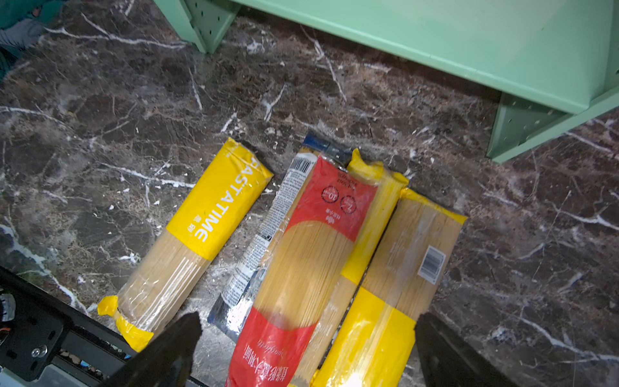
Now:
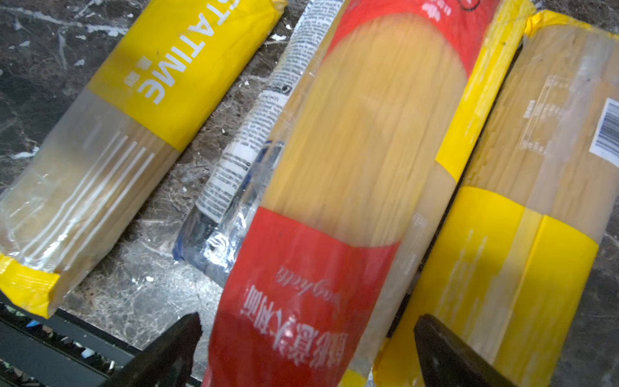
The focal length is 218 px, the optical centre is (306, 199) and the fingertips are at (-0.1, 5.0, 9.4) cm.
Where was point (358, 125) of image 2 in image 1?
[296, 272]
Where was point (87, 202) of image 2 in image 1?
[168, 295]
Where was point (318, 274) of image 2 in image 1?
[273, 343]
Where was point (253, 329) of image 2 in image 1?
[247, 364]
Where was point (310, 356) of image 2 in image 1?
[268, 376]
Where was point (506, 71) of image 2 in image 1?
[387, 221]
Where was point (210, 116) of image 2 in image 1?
[229, 238]
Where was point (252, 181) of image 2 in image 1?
[250, 287]
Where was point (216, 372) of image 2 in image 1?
[231, 382]
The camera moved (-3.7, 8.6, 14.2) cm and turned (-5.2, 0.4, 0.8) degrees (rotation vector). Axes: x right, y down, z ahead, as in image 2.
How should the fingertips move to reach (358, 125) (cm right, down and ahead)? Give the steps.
Match in image 1: (296, 272)
Lens distortion: small, but non-square pixels can throw off triangulation
Depth by eye ≈ 10.0 cm
Right of the camera ≈ 2.4 cm
Down from the camera ≈ -3.2 cm
From the fingertips = (right, down, depth) - fingertips = (2.4, -3.2, 10.0) - (-0.1, 5.0, 9.4) = (2.5, -8.2, 0.6) cm
Between the fingers? no
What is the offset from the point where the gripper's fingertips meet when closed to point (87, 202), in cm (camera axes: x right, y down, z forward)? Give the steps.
Match in image 1: (168, 295)
Lens distortion: small
Corrected for the turn = (168, 295) rotated by (5.2, -0.4, -0.8) degrees = (172, 274)
Shift in x = 172 - 87 = 85 px
Pixels from centre = 172 - 306 = -134 px
Depth = (focal length × move right - pixels from centre × move ahead) / shift = (218 × (-3.7) - (-134) × 14.2) / 85 = (-806.6 - (-1902.8)) / 85 = 1096.2 / 85 = 12.9 cm
Right of the camera = (x - centre x) × depth / focal length = (87 - 306) × 12.9 / 218 = -13.0 cm
Down from the camera = (y - centre y) × depth / focal length = (202 - 199) × 12.9 / 218 = 0.2 cm
From the fingertips = (right, down, depth) - fingertips = (-13.0, 0.2, 12.9) - (-0.1, 5.0, 9.4) = (-12.9, -4.8, 3.5) cm
Between the fingers? no
